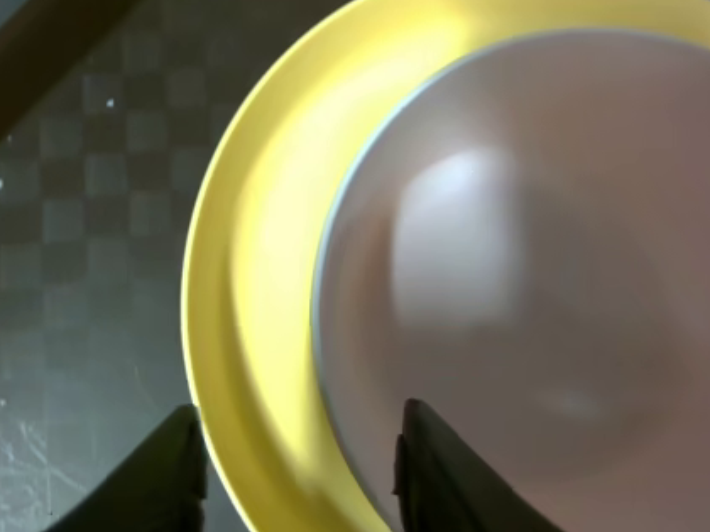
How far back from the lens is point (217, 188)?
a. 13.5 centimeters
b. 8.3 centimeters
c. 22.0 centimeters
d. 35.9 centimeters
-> a
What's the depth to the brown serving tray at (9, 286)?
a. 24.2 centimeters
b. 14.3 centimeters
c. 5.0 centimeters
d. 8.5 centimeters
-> b
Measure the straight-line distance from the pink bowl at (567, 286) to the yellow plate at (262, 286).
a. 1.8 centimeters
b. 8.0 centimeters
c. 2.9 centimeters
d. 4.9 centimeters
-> b
